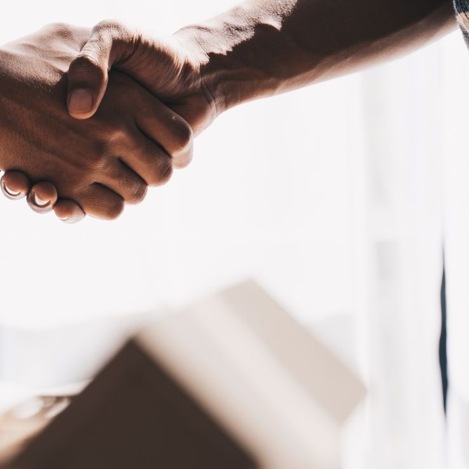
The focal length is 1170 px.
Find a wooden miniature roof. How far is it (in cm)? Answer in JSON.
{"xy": [235, 381], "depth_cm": 45.3}
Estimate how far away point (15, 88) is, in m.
0.88
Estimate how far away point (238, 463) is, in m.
0.43
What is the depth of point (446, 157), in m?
1.20
